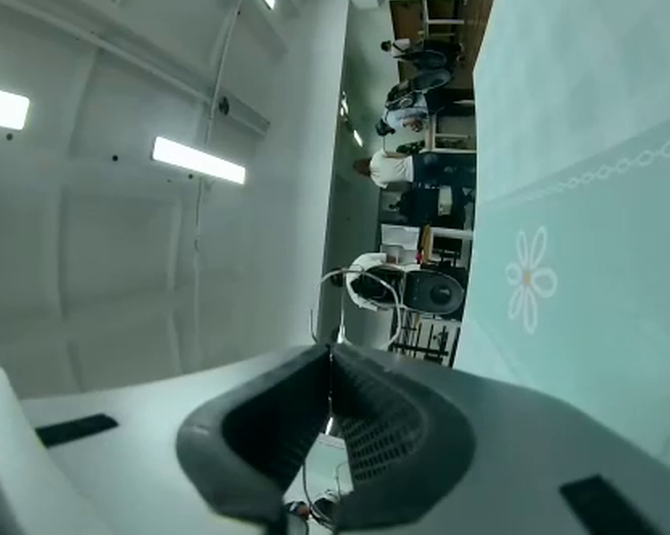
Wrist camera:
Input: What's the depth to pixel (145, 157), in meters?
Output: 2.05 m.
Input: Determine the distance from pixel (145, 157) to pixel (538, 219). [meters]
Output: 3.13 m.
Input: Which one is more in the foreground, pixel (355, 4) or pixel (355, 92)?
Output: Pixel (355, 4).
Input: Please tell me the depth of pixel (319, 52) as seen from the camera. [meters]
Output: 3.03 m.
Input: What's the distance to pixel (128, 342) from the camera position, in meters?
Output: 2.30 m.
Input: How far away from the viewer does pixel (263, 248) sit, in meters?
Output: 3.74 m.
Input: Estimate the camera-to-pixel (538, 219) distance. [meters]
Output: 0.27 m.
